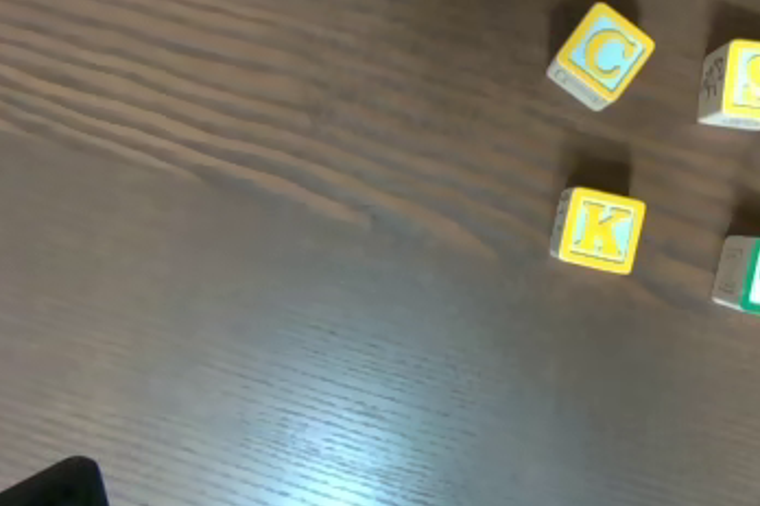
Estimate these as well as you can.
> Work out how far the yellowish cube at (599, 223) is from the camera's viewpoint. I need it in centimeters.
28.5 cm from the camera.
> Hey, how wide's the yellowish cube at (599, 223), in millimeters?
I'd estimate 34 mm.
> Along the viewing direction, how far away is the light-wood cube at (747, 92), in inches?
Its depth is about 11.1 in.
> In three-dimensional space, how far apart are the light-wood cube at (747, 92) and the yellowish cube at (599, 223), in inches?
Best guess: 3.1 in.
